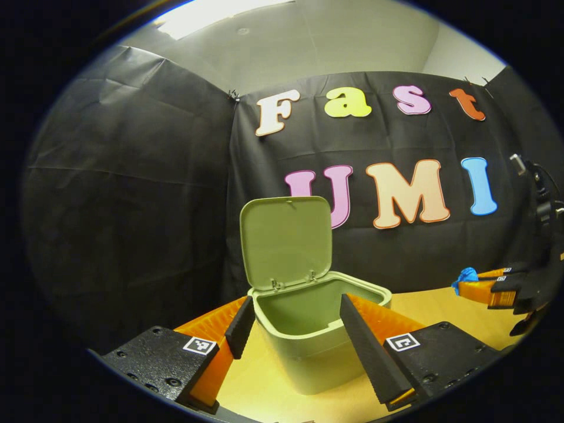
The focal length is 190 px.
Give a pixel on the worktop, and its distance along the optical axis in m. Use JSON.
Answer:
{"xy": [432, 299], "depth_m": 0.473}

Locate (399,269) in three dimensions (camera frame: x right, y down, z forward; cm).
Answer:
(48.5, 27.5, 62.5)

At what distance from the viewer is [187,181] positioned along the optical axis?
0.680 metres

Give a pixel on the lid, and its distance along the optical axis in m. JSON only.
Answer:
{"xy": [286, 242], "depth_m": 0.347}

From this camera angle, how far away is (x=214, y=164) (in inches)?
33.01

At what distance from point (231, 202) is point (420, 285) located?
101.3cm

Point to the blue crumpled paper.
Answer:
(467, 276)

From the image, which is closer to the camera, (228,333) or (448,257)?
(228,333)

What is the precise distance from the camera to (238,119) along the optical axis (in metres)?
0.961

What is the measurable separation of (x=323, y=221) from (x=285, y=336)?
0.262 m

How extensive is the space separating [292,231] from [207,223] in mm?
563

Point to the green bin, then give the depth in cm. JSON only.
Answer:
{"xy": [320, 338], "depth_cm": 16.3}

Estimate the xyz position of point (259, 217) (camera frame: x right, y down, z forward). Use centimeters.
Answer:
(-4.0, 1.1, 32.4)

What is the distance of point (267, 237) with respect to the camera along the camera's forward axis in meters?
0.332

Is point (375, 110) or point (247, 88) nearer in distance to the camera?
point (375, 110)

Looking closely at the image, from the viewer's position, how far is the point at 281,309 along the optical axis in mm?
341

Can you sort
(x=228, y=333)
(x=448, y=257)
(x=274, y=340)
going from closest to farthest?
(x=228, y=333) < (x=274, y=340) < (x=448, y=257)

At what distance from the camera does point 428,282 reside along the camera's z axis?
1.841 ft

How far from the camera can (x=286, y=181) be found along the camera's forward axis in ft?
2.711

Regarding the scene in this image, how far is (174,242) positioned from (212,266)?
0.254 m

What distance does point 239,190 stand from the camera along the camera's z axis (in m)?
0.917
